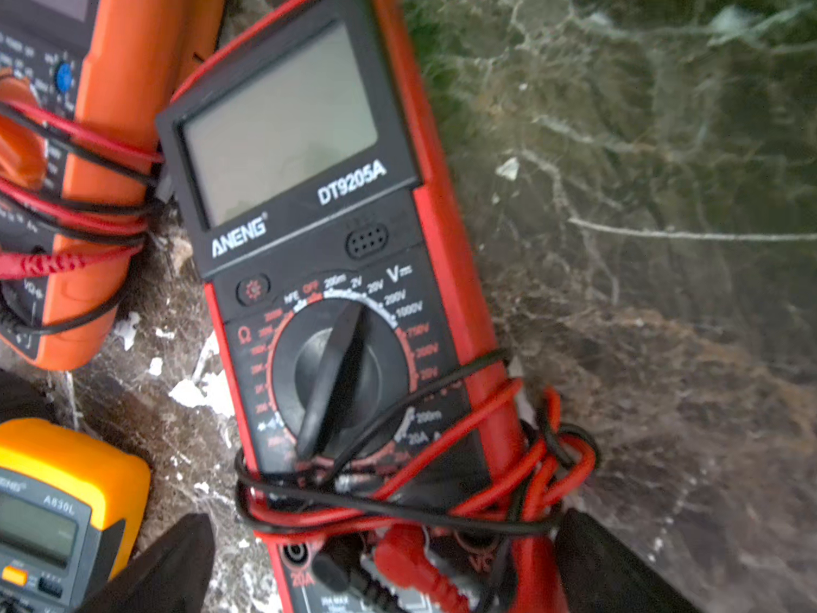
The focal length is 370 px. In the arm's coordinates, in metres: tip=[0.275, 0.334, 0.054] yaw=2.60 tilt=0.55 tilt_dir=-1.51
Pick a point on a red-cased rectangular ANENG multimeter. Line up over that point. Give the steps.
Red-cased rectangular ANENG multimeter: at (305, 157)
Where the gripper would land: (384, 535)
Error right in the picture: about -0.025 m
Error up in the picture: about 0.096 m
Picture right, in the arm's axes = (cos(yaw), sin(yaw)) = (cos(2.60), sin(2.60)) = (-0.857, 0.516)
Picture up, in the arm's axes = (-sin(yaw), cos(yaw)) = (-0.516, -0.857)
Move = error right * picture right + error up * picture up = -0.025 * (-0.857, 0.516) + 0.096 * (-0.516, -0.857) = (-0.028, -0.095) m
New position = tip + move = (0.275, 0.334) + (-0.028, -0.095) = (0.247, 0.239) m
Length of the move = sqrt((-0.028)^2 + (-0.095)^2) = 0.099 m
Lined up before moving (within 0.02 m)? 0.099 >= 0.02, so no
